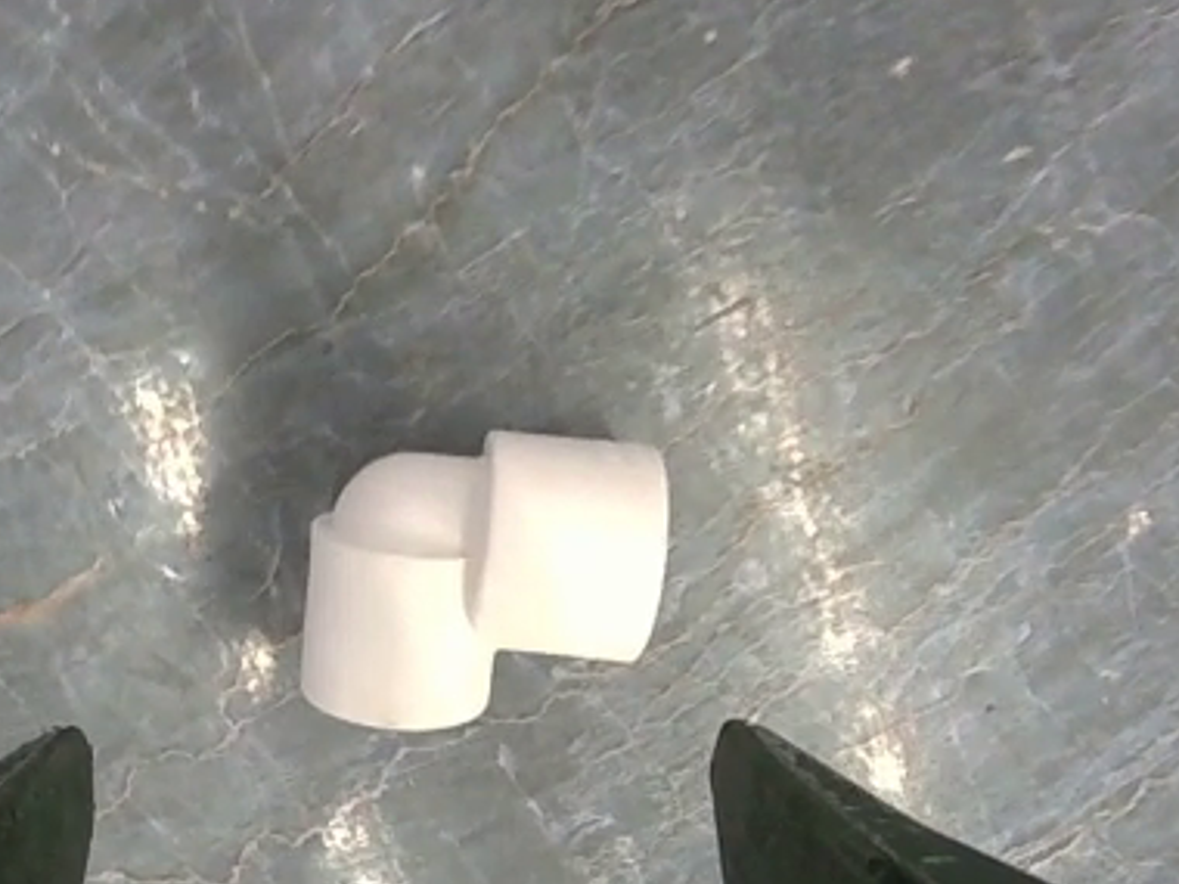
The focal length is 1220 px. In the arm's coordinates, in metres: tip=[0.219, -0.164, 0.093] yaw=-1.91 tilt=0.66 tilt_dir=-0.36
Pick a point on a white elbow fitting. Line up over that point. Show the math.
White elbow fitting: at (525, 544)
Where the gripper would land: (398, 650)
Gap right in the image ≈ 0.019 m
Gap up in the image ≈ 0.017 m
Image right, in the arm's axes = (cos(yaw), sin(yaw)) = (cos(-1.91), sin(-1.91)) = (-0.333, -0.943)
Image up, in the arm's axes = (-sin(yaw), cos(yaw)) = (0.943, -0.333)
Move = gap right × image right + gap up × image up = 0.019 × (-0.333, -0.943) + 0.017 × (0.943, -0.333) = (0.010, -0.024) m
Target = tip + move = (0.219, -0.164) + (0.010, -0.024) = (0.229, -0.188) m
Distance to move = √(0.010² + (-0.024)²) = 0.026 m
Lined up to begin with (within 0.02 m)? 0.026 ≥ 0.02, so no
